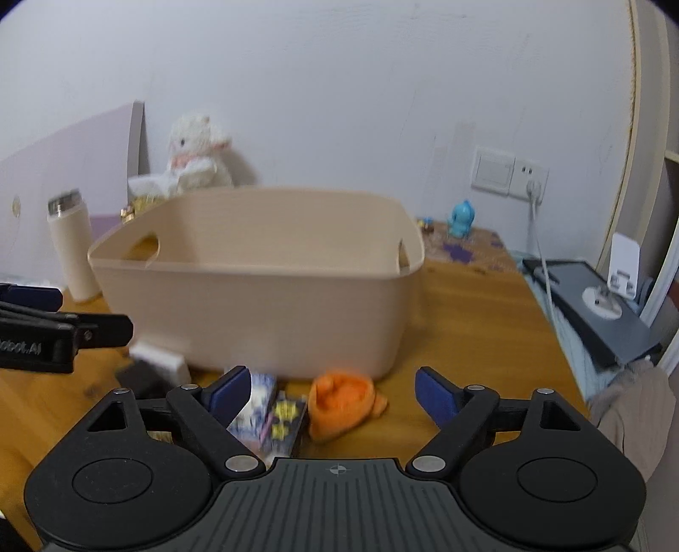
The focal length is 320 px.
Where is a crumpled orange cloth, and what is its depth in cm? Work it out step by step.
Position in the image: (341, 401)
Edges: (309, 417), (374, 383)
Size in the image = √((374 - 309)² + (417 - 383)²) = 73 px
Actual size ≈ 5.5 cm
Distance from the camera = focal length · actual size / size in the image = 320 · 5.5 / 73 = 24.1 cm
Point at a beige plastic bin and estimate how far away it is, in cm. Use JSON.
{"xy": [254, 280], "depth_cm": 19.6}
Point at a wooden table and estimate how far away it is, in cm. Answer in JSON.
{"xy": [475, 323], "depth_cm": 35.2}
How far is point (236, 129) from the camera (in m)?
0.596
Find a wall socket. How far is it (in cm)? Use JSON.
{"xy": [526, 178], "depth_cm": 54.5}
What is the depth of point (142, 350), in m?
0.247
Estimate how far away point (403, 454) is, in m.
0.216
